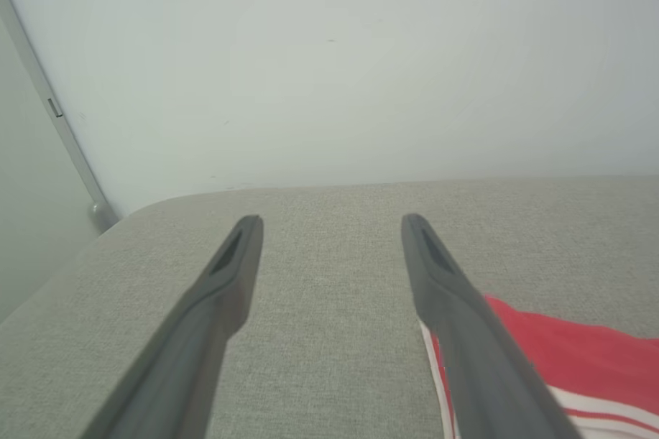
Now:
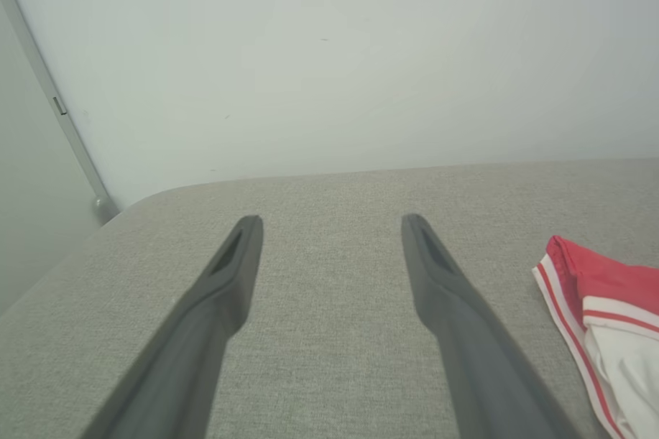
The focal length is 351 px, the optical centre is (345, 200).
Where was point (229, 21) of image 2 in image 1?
[230, 17]
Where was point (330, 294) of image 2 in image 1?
[339, 327]
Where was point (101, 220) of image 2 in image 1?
[98, 227]
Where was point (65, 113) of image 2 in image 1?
[61, 115]
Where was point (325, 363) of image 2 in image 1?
[334, 417]
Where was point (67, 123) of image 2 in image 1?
[62, 126]
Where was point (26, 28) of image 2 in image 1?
[18, 27]
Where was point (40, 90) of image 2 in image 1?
[34, 91]
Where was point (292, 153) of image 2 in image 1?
[297, 157]
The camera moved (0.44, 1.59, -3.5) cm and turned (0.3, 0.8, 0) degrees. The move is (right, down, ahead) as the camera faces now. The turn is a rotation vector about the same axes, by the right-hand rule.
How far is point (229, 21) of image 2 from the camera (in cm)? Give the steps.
In image 1: (230, 17)
Lens distortion: small
Corrected for the turn = (230, 17) rotated by (-0.3, -0.8, 0) degrees = (225, 18)
Disparity in x = 225 - 229 = -4 px, too small to triangulate
Depth by eye: about 59.3 cm
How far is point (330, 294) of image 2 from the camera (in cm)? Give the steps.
In image 1: (339, 327)
Lens distortion: small
Corrected for the turn = (339, 327) rotated by (-0.3, -0.8, 0) degrees = (334, 329)
Disparity in y = 329 - 294 = 35 px
Pixels from centre = 329 - 200 = 129 px
Depth = (focal length * move down - pixels from centre * move ahead) / disparity = (351 * 1.59 - 129 * (-3.5)) / 35 = (558.09 - (-451.5)) / 35 = 1009.59 / 35 = 28.8 cm
